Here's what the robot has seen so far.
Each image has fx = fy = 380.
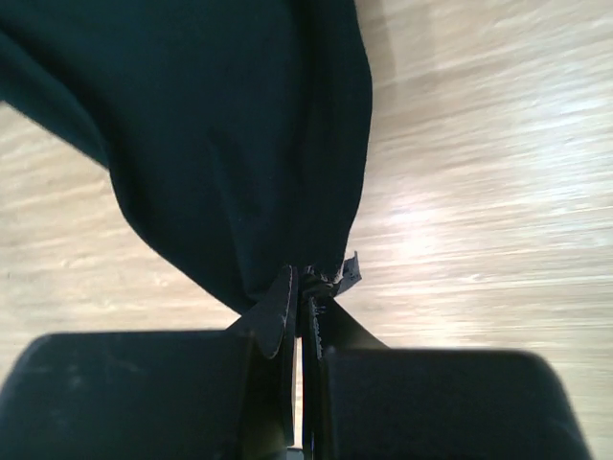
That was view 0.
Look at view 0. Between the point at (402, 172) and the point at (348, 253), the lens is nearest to the point at (402, 172).
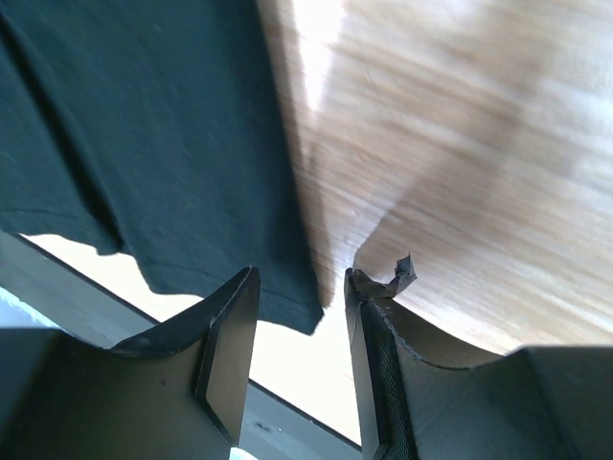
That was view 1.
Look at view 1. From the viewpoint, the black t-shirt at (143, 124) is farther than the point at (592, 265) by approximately 1.8 in.
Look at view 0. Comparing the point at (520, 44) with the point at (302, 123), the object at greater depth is the point at (302, 123).
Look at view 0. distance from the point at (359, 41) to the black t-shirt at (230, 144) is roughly 4.1 in
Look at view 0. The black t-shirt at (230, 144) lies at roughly 9.8 in from the camera.
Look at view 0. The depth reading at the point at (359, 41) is 7.6 in.
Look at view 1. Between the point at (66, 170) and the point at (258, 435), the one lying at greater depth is the point at (258, 435).
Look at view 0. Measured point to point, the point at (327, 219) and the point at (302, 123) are 2.4 in apart.
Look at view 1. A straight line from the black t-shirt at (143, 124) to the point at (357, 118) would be 3.6 in long.
